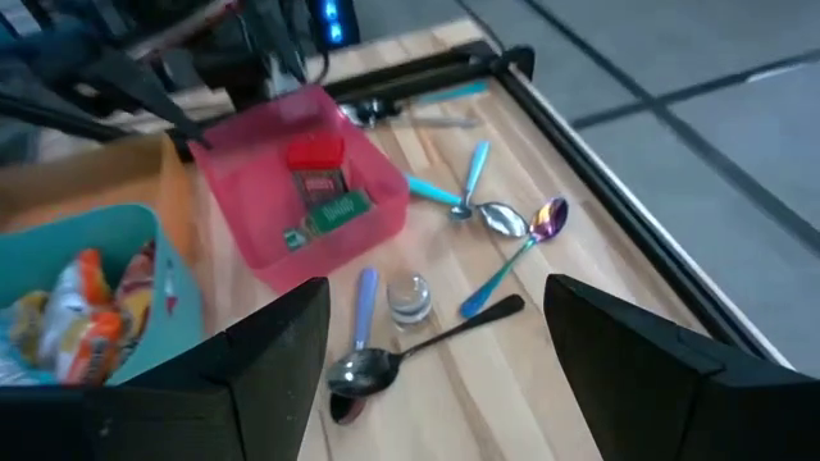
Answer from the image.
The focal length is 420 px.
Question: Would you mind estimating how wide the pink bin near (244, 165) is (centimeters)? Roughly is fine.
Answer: 20

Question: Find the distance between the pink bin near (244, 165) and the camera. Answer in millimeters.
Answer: 582

